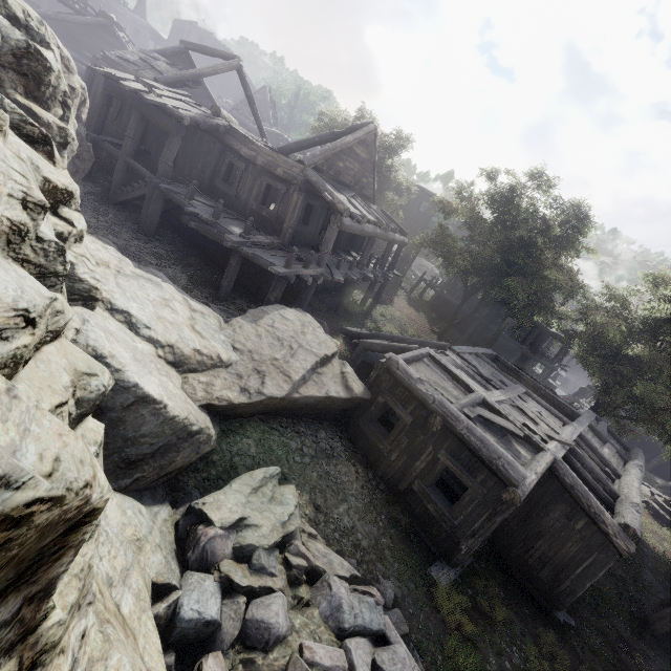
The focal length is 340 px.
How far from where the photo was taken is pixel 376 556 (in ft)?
24.8

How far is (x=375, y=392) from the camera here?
33.0 feet

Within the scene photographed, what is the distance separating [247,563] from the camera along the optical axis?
5223 millimetres

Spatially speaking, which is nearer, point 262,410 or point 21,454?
point 21,454

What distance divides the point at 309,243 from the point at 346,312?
5077mm

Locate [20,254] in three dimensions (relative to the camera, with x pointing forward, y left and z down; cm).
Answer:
(316, 297, -76)

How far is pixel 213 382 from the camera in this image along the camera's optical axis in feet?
22.9

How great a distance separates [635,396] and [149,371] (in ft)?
63.4

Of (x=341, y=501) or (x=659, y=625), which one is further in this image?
(x=659, y=625)

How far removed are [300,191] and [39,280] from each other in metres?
11.4

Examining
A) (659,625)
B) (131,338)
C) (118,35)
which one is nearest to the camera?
(131,338)

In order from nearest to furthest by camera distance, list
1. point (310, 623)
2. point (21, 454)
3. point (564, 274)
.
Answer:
point (21, 454) < point (310, 623) < point (564, 274)

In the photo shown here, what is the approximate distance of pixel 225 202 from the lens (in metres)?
15.2

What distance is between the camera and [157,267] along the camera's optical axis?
41.5 ft

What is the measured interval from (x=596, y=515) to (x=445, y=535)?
3736 millimetres

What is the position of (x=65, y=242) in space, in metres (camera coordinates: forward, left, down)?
(5.16, 4.15, -1.43)

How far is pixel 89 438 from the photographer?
4.12m

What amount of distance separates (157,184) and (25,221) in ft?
39.5

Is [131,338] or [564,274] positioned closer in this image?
[131,338]

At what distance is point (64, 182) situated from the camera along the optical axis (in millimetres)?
4703

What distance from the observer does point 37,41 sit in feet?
20.0

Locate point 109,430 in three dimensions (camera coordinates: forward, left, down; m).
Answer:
(4.85, 3.27, 1.37)

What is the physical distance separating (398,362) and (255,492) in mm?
5188
